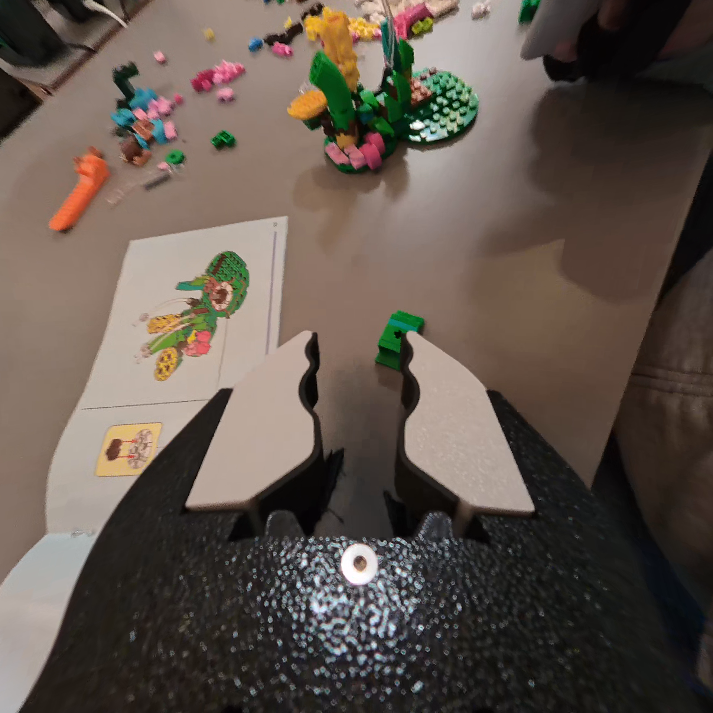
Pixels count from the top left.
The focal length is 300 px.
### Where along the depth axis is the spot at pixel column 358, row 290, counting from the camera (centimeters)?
About 18.0 cm.

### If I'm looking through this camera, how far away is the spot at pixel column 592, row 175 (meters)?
About 0.178 m.

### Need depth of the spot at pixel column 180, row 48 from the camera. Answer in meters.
About 0.314 m.

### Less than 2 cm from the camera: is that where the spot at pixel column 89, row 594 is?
Nope.

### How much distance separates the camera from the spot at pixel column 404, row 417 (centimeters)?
About 15.0 cm.

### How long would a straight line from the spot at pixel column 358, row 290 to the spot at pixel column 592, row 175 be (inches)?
About 6.1 in.

